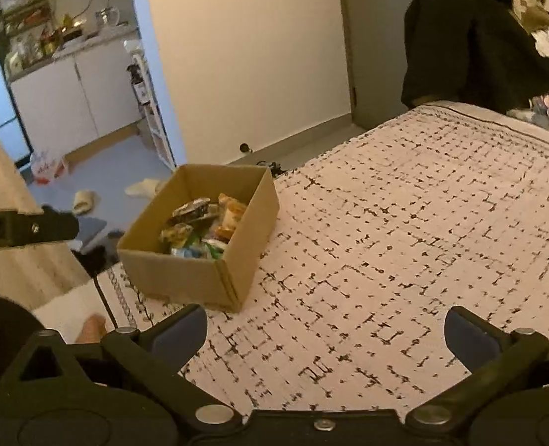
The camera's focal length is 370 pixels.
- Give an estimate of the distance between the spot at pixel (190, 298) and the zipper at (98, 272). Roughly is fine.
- Zipper not visible
- Which one is farther, camera-wise: the spot at pixel (23, 171) or the bedspread at (438, 239)?
- The spot at pixel (23, 171)
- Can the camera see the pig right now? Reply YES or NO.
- NO
